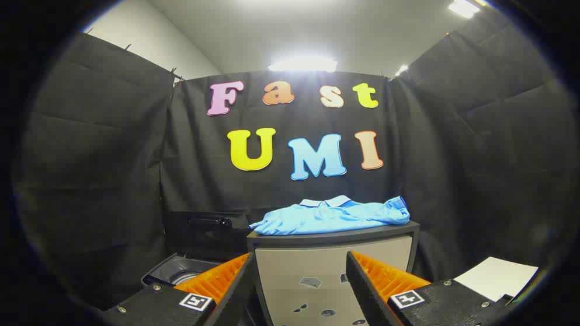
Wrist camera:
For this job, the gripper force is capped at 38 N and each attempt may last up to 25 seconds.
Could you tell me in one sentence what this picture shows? A shirt lies on top of a cabinet in front of black curtains, with big colourful letters spelling "Fast UMI" above it and the gripper's two fingers in the foreground.
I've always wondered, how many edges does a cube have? A cube has 12 edges.
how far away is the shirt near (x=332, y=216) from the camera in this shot 485 mm
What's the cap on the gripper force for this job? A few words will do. 38 N at most
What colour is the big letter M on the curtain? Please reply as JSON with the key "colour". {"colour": "blue"}
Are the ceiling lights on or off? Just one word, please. On
